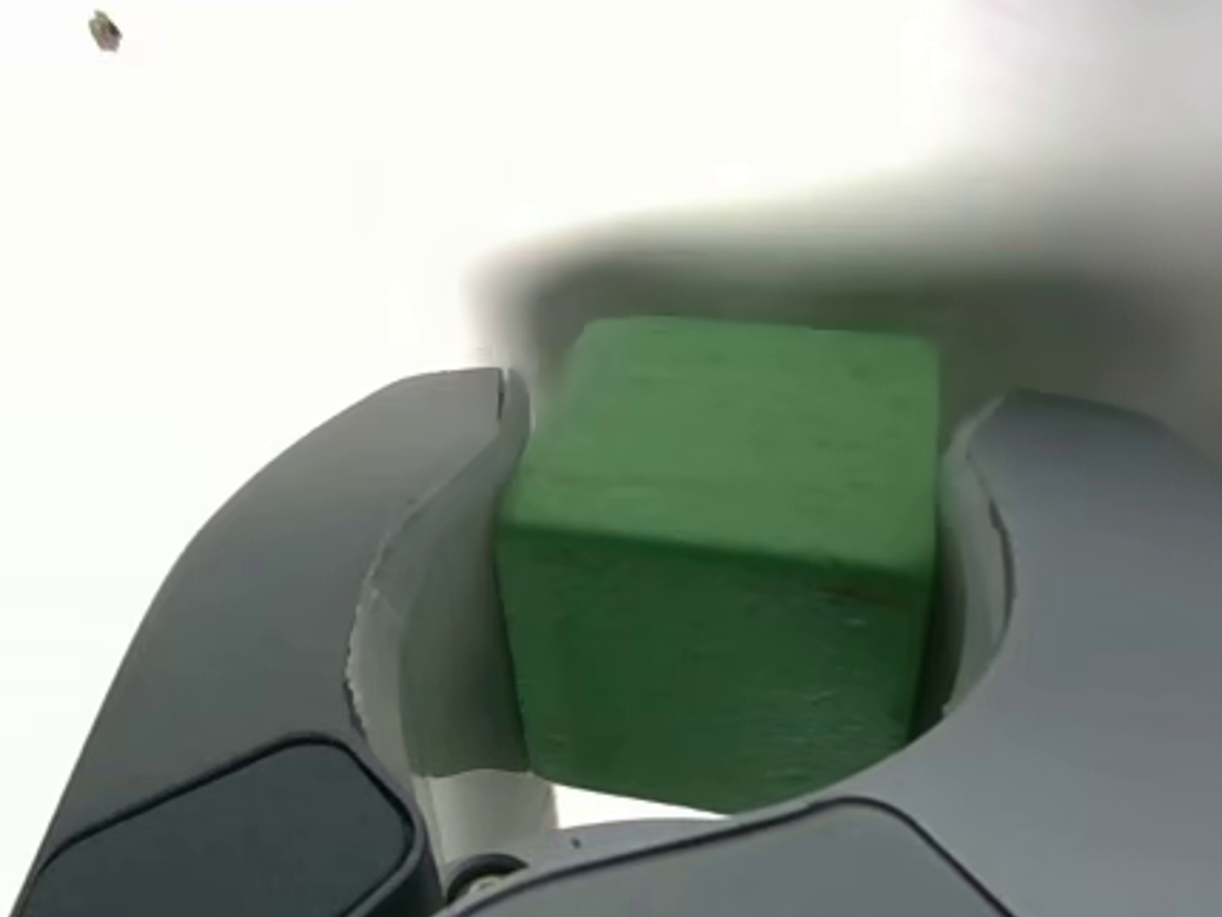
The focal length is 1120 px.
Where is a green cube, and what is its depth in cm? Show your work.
Position in the image: (724, 556)
Edges: (498, 550), (933, 580)
Size in pixels = sqrt((933 - 498)**2 + (580 - 550)**2) = 436 px
Physical size ~ 3.8 cm
Depth = focal length * physical size / size in pixels = 1120 * 3.8 / 436 = 9.8 cm
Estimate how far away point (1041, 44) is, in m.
0.111
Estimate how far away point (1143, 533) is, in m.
0.078
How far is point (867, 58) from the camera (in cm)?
11.8
